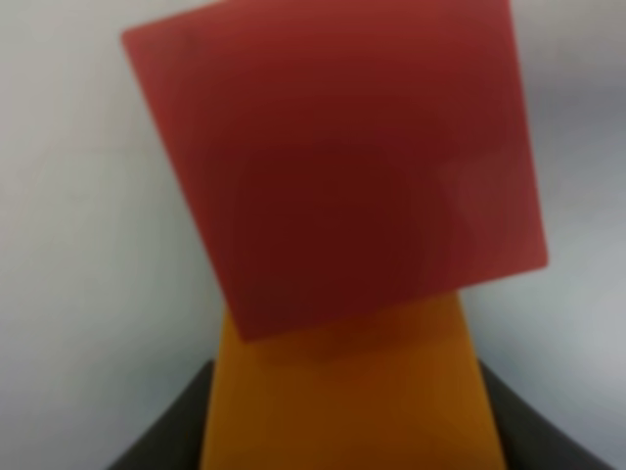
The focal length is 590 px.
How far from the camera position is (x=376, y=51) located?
0.232ft

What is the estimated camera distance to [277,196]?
0.08 metres

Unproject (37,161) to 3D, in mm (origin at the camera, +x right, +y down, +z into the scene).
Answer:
(-48, -14, 105)

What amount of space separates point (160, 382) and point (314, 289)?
0.187ft

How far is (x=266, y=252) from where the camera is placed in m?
0.08

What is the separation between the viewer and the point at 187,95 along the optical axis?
0.238ft

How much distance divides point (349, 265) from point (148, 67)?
3.6 cm

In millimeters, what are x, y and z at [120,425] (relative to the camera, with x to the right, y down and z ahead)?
(-31, 31, 98)

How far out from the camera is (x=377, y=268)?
0.265 ft

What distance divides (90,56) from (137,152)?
0.02 meters

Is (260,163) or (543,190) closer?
(260,163)

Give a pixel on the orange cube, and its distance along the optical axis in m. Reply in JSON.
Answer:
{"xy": [341, 392], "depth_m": 0.092}

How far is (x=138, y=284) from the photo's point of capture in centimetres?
11.4

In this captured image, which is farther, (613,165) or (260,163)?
(613,165)

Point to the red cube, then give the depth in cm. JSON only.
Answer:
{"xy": [341, 166], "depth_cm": 7.6}

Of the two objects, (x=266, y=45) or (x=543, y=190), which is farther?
(x=543, y=190)

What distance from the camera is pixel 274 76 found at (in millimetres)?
72

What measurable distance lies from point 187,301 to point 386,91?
0.06 meters

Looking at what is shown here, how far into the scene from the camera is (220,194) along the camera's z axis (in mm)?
77
